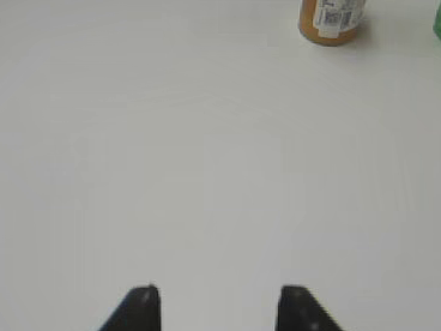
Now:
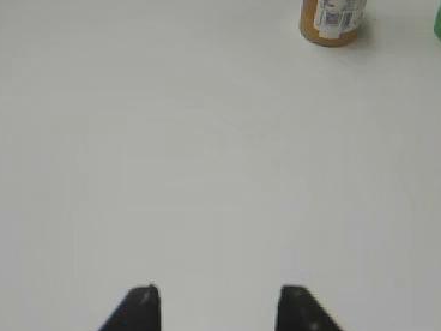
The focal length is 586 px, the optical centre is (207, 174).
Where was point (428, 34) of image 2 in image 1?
[427, 33]
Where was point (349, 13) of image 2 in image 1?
[348, 12]
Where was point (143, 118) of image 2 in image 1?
[142, 117]
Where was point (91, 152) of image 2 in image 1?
[90, 152]
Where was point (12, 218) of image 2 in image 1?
[11, 218]
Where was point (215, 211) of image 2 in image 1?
[214, 211]
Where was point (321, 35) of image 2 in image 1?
[321, 34]
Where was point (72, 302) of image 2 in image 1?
[71, 302]
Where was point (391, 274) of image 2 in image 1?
[390, 273]
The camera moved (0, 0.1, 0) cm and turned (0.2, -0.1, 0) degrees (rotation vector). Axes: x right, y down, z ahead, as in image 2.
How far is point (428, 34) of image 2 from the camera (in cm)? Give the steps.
Same point in image 1: (427, 33)
Lens distortion: small
With the camera's turn undone = (427, 33) rotated by (-0.2, 0.1, 0) degrees = (428, 35)
Disparity in y = 35 - 34 = 1 px, too small to triangulate
Depth ≈ 50.8 cm
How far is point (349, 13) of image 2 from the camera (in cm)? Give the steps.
Same point in image 1: (348, 12)
Lens distortion: small
With the camera's turn undone = (348, 12) rotated by (-0.2, 0.1, 0) degrees = (349, 14)
Disparity in y = 14 - 13 = 1 px, too small to triangulate
Depth ≈ 46.8 cm
